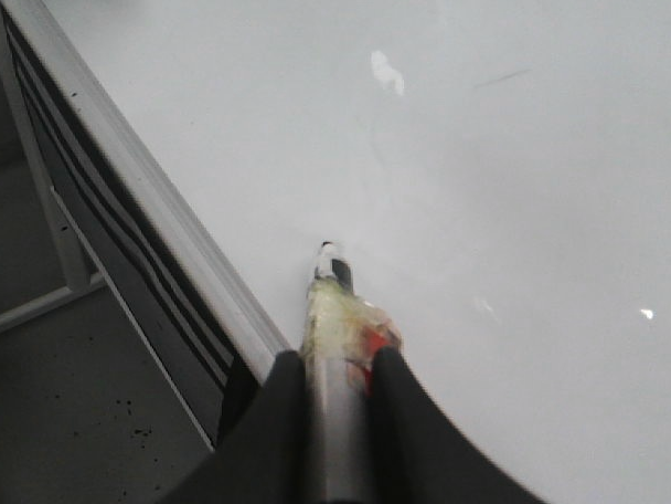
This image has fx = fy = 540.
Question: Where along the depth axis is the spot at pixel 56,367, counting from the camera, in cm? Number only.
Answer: 104.8

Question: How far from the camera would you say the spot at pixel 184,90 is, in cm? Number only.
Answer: 24.2

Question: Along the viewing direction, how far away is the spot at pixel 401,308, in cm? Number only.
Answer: 19.6

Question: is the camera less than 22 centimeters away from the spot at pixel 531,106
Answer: Yes

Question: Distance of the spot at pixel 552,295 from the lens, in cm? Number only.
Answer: 17.2

